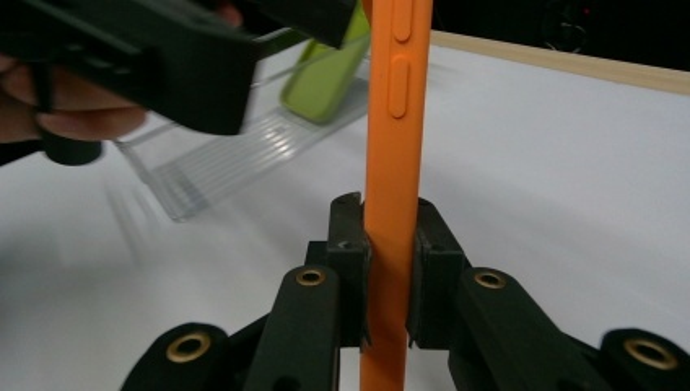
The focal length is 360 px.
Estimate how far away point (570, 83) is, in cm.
32.9
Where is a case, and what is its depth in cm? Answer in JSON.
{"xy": [393, 153], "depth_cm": 7.4}
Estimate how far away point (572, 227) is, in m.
0.209
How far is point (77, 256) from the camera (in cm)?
25.9
